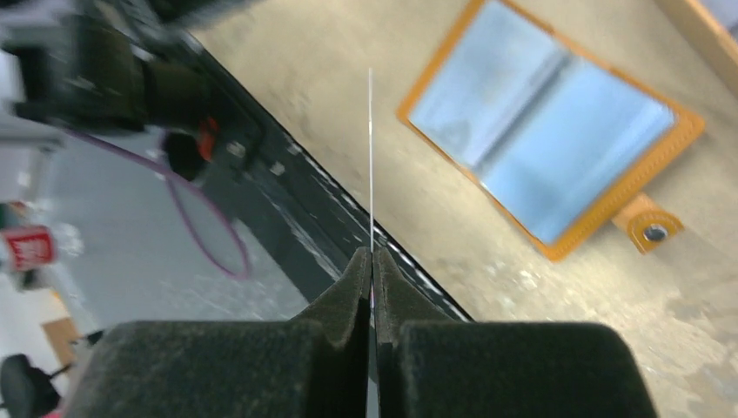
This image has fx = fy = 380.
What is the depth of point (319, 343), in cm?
3.8
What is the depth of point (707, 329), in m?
0.213
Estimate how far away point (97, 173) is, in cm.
55.1
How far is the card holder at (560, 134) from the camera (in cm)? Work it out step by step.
Physical size ≈ 15.3 cm
Edge pixels: (433, 58), (635, 195)
Apparent size = sqrt((635 - 433)^2 + (195 - 58)^2) = 244 px
Distance from the camera = focal length * physical size / apparent size = 380 * 15.3 / 244 = 23.8 cm
